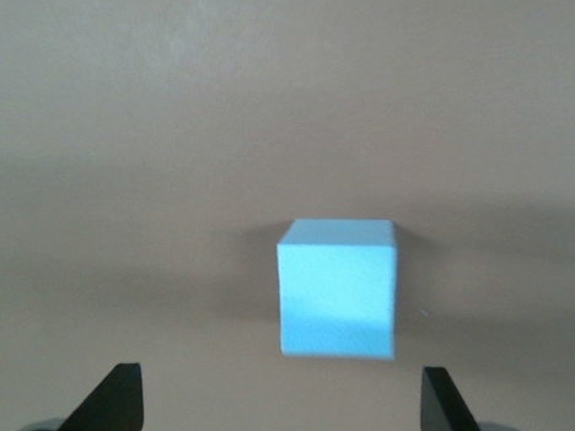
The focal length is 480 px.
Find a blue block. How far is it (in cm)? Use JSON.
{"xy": [337, 263], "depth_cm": 23.3}
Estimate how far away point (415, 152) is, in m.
0.29
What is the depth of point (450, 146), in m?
0.28
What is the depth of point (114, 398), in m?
0.13
